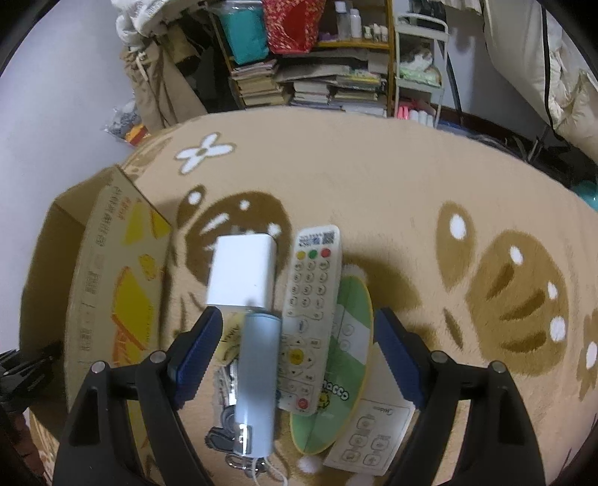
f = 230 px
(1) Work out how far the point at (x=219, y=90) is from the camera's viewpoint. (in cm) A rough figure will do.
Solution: Approximately 90 cm.
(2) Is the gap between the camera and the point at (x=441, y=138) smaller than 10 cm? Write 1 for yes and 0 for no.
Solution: 0
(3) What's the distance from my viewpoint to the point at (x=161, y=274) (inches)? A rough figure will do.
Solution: It's roughly 8 in from the lens.
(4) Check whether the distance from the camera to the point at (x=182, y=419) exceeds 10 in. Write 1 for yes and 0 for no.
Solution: 0
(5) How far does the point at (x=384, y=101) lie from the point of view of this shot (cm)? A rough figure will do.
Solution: I'd estimate 79 cm.
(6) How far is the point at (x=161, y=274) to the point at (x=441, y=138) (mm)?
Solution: Approximately 398 mm.
